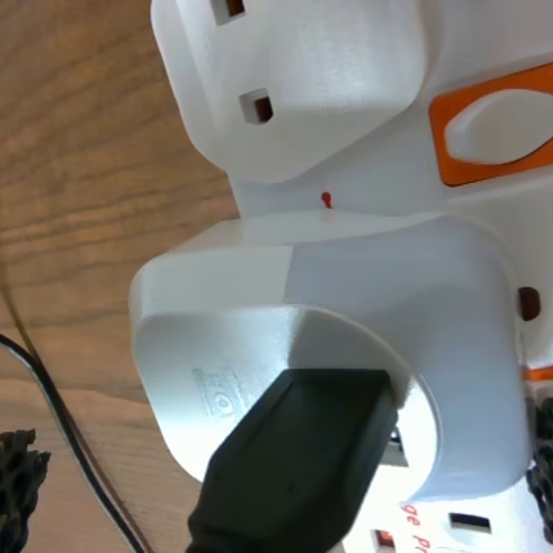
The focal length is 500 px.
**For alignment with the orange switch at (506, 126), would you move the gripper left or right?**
right

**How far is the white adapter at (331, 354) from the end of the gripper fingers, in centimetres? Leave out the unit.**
3.7

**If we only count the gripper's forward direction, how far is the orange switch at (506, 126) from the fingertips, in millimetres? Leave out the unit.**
11

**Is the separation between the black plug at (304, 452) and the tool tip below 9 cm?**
Yes

